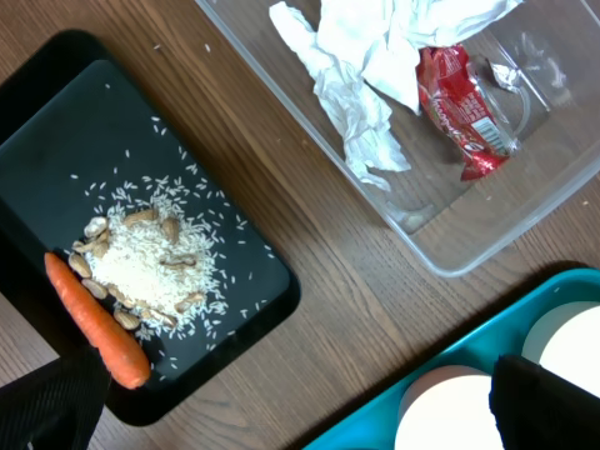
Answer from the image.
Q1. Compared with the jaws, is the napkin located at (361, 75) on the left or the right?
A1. right

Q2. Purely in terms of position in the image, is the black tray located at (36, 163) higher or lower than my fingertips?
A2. higher

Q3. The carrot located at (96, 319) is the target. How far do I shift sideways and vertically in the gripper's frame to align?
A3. left: 16.6 centimetres, down: 14.1 centimetres

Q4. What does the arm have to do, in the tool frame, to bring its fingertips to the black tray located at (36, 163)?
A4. left: 21.9 centimetres, down: 2.8 centimetres, forward: 25.1 centimetres

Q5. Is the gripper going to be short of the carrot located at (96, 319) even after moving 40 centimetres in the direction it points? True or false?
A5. false

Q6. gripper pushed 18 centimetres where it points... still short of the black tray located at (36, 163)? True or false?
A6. true

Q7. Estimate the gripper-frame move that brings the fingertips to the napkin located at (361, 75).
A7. right: 4.4 centimetres, up: 4.1 centimetres, forward: 24.3 centimetres

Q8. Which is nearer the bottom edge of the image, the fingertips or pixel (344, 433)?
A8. pixel (344, 433)

